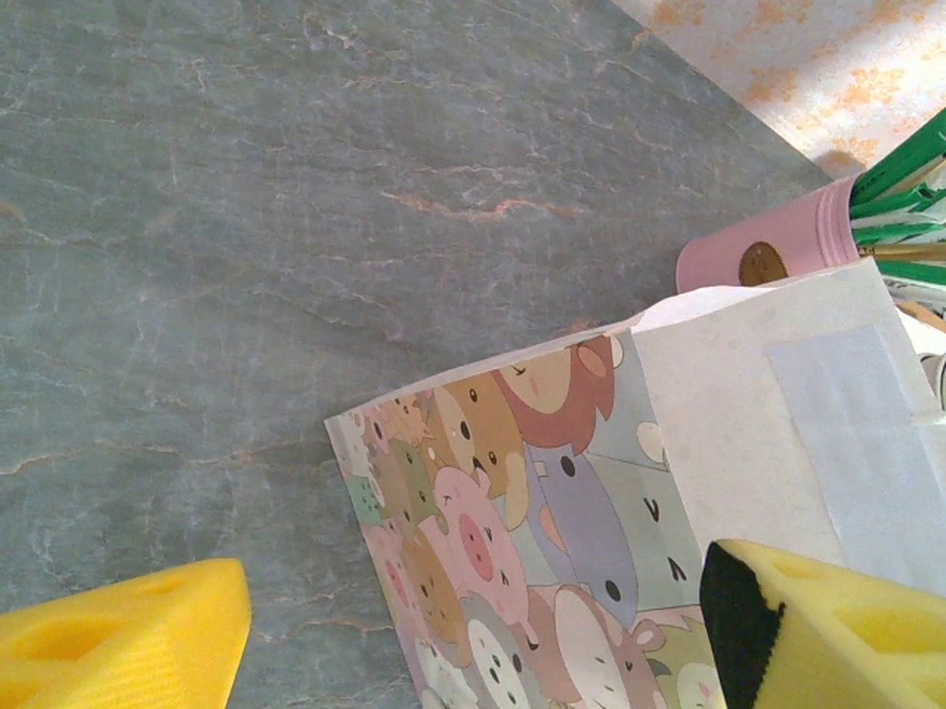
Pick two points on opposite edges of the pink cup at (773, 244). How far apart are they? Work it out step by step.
Physical size: about 15.1 cm
Opposite edges: (676, 277), (849, 219)
Size in the image = sqrt((849 - 676)^2 + (277 - 219)^2) = 182 px
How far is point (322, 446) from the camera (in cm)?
35.8
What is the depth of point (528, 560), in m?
0.19
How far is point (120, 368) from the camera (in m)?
0.31
